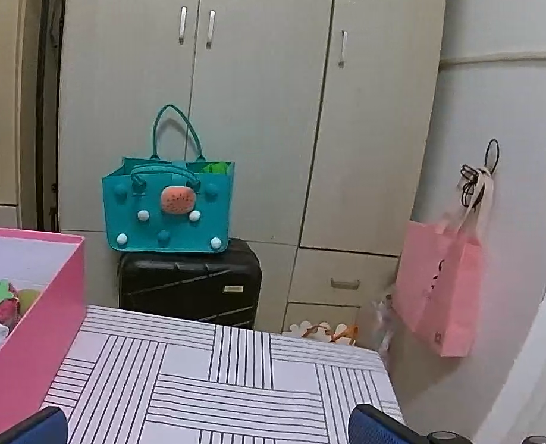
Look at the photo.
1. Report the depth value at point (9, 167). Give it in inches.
roughly 46.8 inches
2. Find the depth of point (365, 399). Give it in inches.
roughly 18.4 inches
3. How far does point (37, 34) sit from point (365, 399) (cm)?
roughly 134.8 centimetres
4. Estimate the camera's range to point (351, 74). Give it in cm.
roughly 118.2 centimetres
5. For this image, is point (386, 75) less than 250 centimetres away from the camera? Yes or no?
yes
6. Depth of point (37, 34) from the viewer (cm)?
roughly 116.7 centimetres
